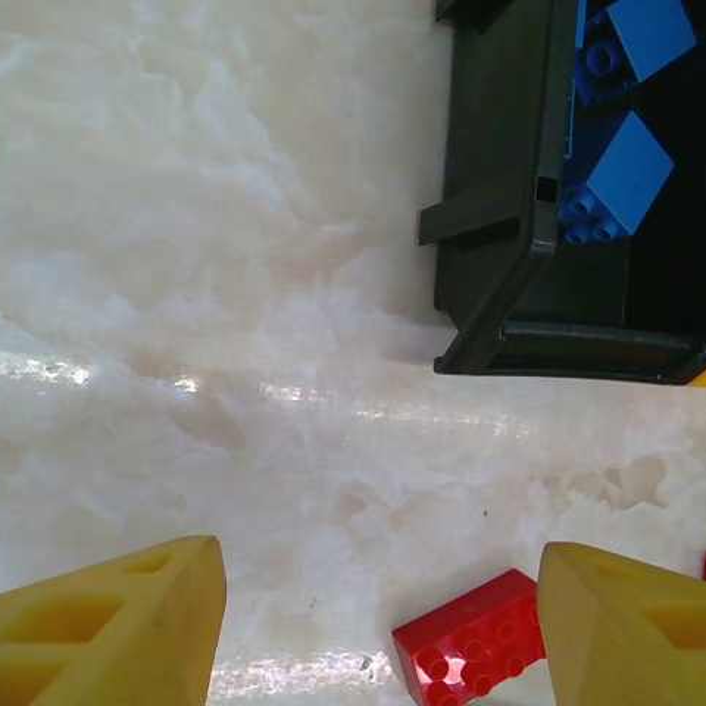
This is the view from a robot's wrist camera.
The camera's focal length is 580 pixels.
(1) To set a cup down as far from the blue brick at (617,172) as possible, which side of the image should it go on, right or left?
Solution: Left
(2) Is the left half of the image free of the blue brick at (617,172)?
Solution: Yes
(3) Where, left or right, would the black container at (649,308) be in a left-right mirrored copy of the picture?
Solution: Left
(4) If the robot shifts sideways to the camera's right, does it go toward or away from the black container at (649,308)?
Solution: Toward
(5) Which side edge of the image, left or right, would the red lego at (477,640) reach if pushed sideways along the longest route out?
Solution: Left
(6) After mirroring the image top-to-bottom, is the red lego at (477,640) on the right or left side?
Solution: Right
